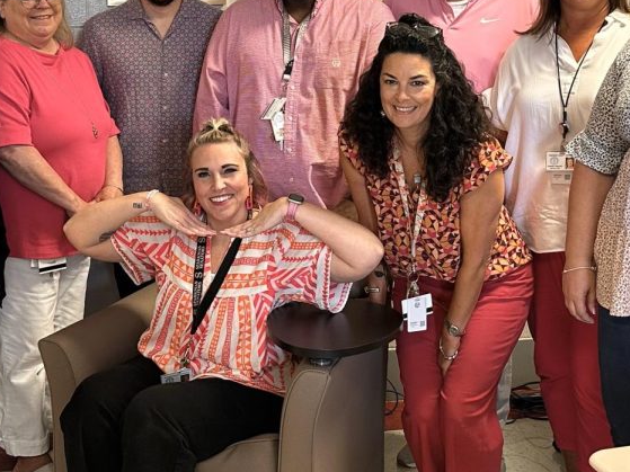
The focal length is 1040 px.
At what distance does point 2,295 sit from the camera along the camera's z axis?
3.03 m

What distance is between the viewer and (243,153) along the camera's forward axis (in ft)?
8.64

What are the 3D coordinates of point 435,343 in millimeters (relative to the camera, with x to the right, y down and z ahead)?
(313, 277, 2788)

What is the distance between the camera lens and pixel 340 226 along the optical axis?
8.49 ft

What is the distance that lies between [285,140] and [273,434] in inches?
34.6

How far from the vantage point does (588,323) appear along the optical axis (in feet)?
8.85

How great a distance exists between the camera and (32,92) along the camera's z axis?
2.91m

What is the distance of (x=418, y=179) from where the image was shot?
8.89 ft

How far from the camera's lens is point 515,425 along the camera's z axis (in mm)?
3745

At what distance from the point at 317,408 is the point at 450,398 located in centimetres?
42

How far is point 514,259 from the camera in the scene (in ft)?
9.22

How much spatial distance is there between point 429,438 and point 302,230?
657 mm

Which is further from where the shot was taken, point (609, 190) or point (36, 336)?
point (36, 336)

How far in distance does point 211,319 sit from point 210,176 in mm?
367

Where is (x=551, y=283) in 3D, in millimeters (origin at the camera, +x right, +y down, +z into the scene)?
(645, 126, 2922)

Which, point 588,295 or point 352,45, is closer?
point 588,295

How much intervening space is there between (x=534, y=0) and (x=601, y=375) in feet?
4.17

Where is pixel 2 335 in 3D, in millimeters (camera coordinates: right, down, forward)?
(-931, 295, 3081)

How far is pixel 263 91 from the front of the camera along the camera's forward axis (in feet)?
9.90

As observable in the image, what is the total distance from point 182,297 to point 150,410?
0.32m
